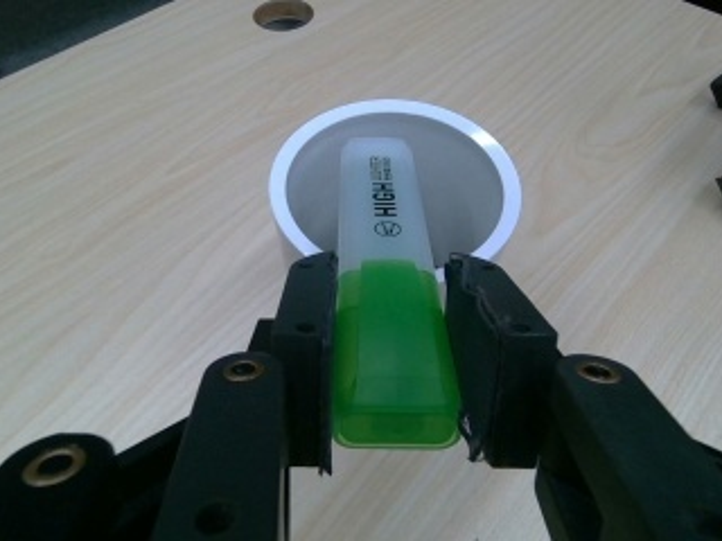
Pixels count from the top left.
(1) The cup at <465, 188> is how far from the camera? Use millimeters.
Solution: around 200 mm
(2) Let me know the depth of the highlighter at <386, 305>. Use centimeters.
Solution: around 9.7 cm
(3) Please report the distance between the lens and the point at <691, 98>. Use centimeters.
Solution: around 34.9 cm
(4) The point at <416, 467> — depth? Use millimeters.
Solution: around 208 mm
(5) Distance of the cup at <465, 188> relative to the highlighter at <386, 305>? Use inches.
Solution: around 4.6 in
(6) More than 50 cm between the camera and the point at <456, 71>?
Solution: no
